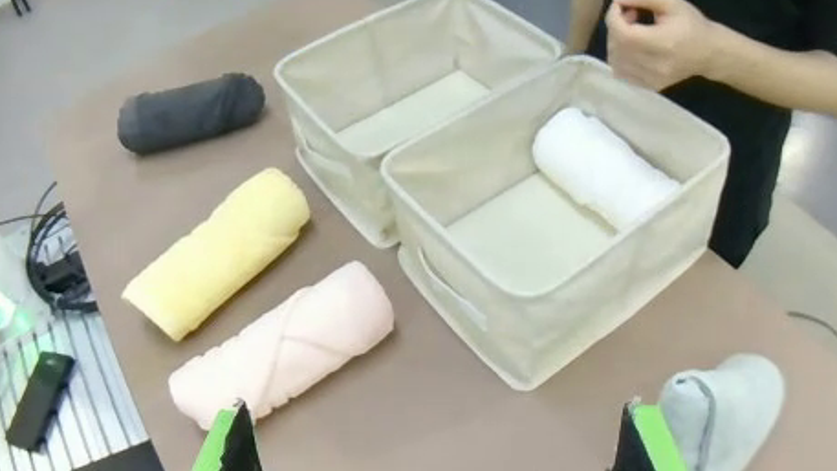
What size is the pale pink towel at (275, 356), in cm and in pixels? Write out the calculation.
Actual size ≈ 21.3 cm
Opposite edges: (186, 413), (381, 290)
Apparent size = √((381 - 186)² + (413 - 290)²) = 231 px
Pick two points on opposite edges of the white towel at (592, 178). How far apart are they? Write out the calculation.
Actual size ≈ 8.2 cm
Opposite edges: (576, 200), (623, 141)
Apparent size = √((623 - 576)² + (200 - 141)²) = 75 px
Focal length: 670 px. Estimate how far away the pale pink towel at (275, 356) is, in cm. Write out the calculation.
Depth = focal length · actual size / apparent size = 670 · 21.3 / 231 = 61.8 cm
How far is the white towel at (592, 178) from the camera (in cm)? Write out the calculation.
Depth = focal length · actual size / apparent size = 670 · 8.2 / 75 = 73.3 cm
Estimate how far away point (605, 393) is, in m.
0.597
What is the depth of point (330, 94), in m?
0.824
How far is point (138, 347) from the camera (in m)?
0.688
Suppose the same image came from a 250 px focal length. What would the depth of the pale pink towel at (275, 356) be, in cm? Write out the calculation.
Depth = focal length · actual size / apparent size = 250 · 21.3 / 231 = 23.1 cm
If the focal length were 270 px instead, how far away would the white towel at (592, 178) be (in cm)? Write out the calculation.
Depth = focal length · actual size / apparent size = 270 · 8.2 / 75 = 29.5 cm
